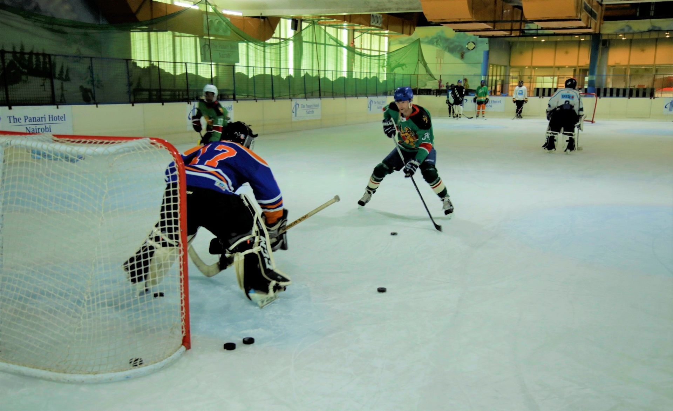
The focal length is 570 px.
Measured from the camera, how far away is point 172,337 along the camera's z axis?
2.76 metres

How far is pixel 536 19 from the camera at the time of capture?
1554 cm

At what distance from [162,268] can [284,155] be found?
695cm

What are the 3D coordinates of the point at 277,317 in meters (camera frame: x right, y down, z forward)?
(-0.32, 0.61, 3.07)

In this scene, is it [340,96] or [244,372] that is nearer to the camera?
[244,372]

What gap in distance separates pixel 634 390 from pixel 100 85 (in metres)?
9.55

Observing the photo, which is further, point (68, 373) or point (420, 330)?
point (420, 330)

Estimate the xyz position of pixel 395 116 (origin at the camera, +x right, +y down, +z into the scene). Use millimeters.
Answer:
(571, -862, 5531)

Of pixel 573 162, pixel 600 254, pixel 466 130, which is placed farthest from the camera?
pixel 466 130

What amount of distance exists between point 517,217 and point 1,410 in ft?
15.0

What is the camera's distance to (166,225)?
2.86 m

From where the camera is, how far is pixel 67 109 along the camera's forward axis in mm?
8922

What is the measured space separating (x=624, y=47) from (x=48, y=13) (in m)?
26.1

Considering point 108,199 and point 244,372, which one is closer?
point 244,372

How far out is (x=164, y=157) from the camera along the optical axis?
6.50m

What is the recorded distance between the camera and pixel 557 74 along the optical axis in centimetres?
2983

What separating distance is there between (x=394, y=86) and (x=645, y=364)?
18152 millimetres

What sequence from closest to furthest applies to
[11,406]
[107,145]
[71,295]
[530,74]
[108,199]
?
[11,406] → [107,145] → [71,295] → [108,199] → [530,74]

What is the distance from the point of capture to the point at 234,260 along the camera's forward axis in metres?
3.18

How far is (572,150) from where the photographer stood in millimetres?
10766

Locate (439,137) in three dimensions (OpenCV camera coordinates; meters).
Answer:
(2.46, -1.62, 13.56)

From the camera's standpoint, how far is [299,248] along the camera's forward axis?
4.41 meters

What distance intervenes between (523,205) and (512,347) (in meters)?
3.62
